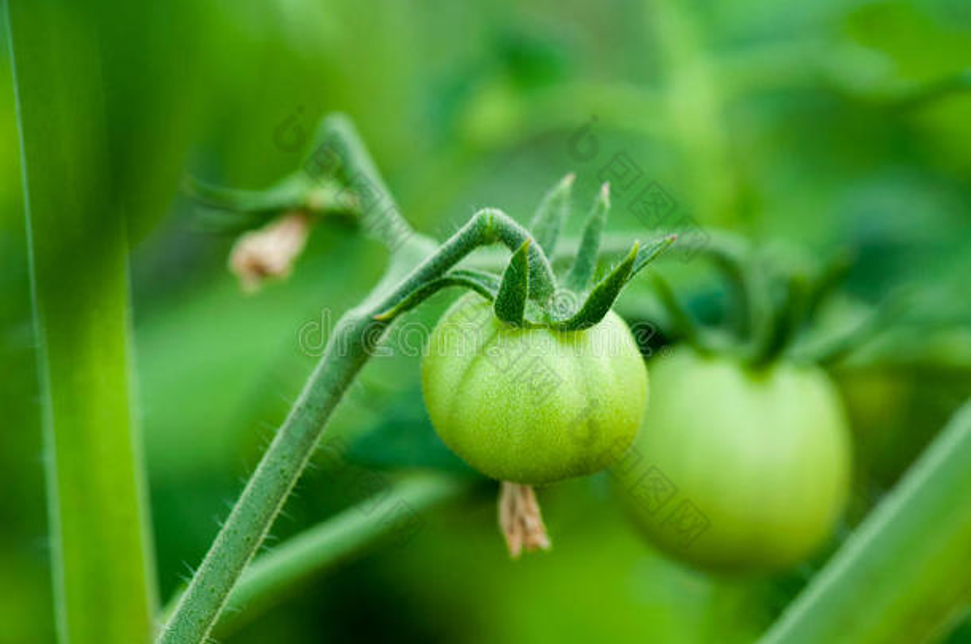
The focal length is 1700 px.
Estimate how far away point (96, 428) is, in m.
0.182
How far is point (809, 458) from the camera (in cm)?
21.3
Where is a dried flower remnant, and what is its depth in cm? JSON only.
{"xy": [269, 250], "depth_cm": 18.7}
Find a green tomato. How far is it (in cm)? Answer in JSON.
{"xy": [737, 463], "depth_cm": 21.1}
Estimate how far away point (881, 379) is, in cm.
25.3
